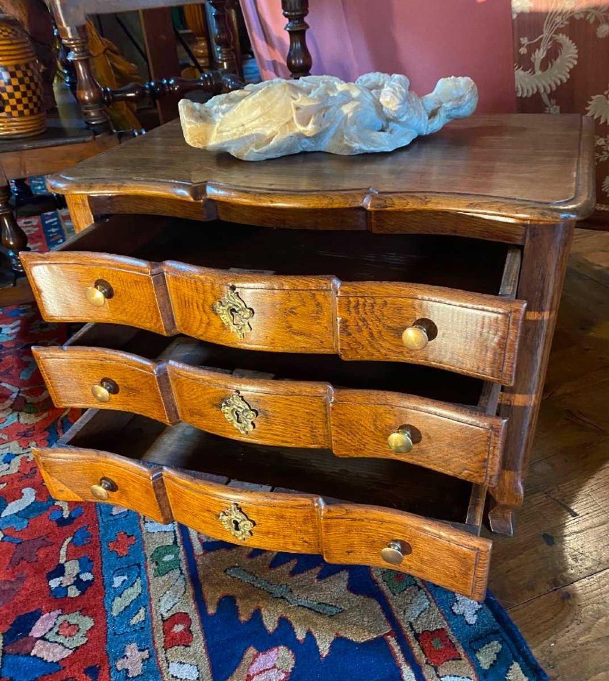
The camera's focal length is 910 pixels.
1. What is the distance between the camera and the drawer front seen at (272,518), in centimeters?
94.8 centimeters.
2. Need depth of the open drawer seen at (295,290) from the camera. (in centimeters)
88.2 centimeters.
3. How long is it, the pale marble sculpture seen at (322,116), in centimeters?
32.4 centimeters.
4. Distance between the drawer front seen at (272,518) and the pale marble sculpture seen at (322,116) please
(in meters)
0.437 meters.
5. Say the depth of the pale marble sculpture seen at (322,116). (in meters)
0.999 meters.
